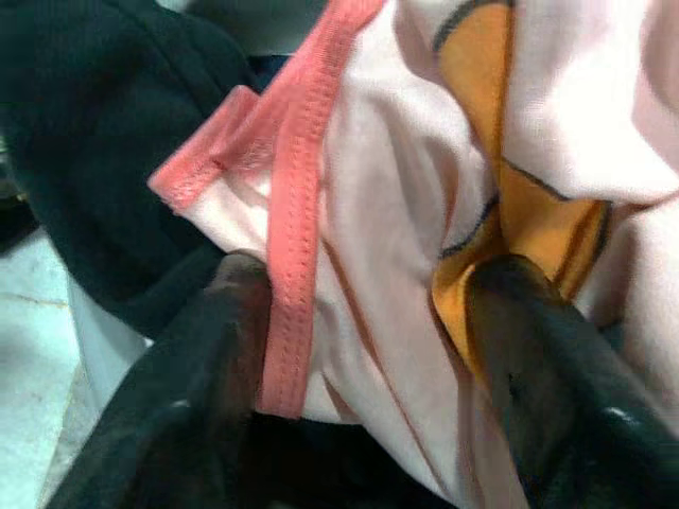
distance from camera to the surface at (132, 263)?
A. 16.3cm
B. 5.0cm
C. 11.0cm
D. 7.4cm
C
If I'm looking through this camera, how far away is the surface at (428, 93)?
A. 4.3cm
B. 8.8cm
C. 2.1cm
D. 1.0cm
B
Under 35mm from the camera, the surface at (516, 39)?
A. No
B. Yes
A
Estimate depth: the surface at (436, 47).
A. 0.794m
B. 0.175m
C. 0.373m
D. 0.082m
D
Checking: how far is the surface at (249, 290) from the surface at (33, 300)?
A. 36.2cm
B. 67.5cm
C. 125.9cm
B
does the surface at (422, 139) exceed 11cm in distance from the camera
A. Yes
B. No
B
